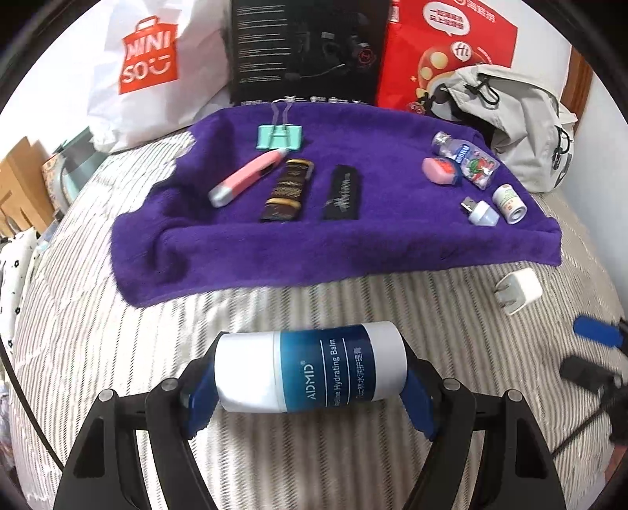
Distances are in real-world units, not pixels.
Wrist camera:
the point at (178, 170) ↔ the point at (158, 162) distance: 14.0 centimetres.
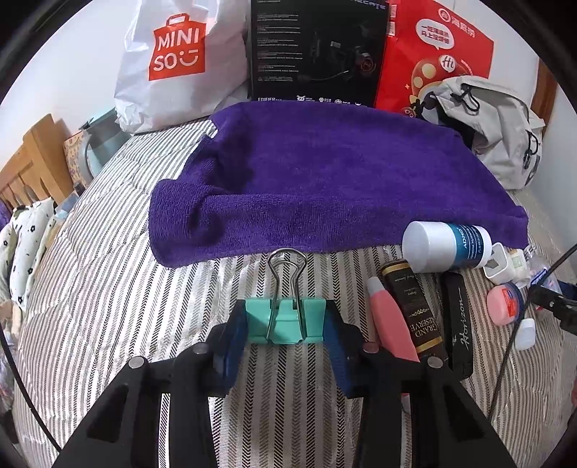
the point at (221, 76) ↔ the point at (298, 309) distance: 33.2 centimetres.
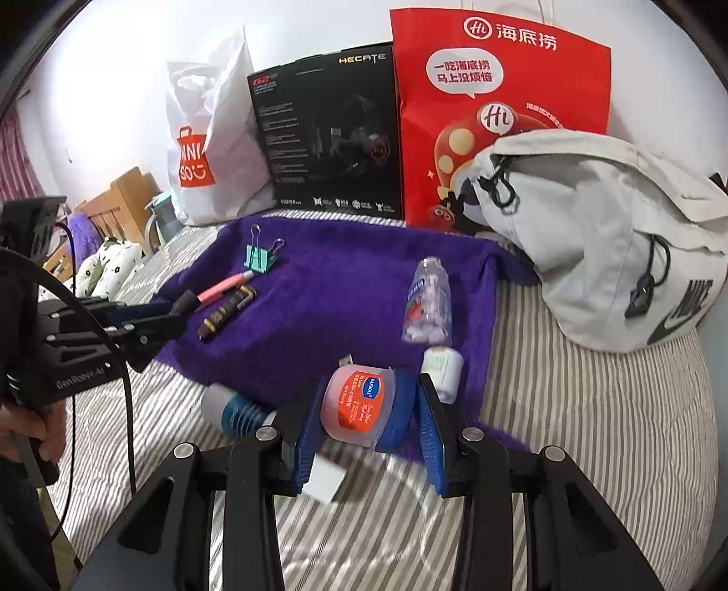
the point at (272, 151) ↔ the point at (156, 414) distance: 37.1 centimetres.
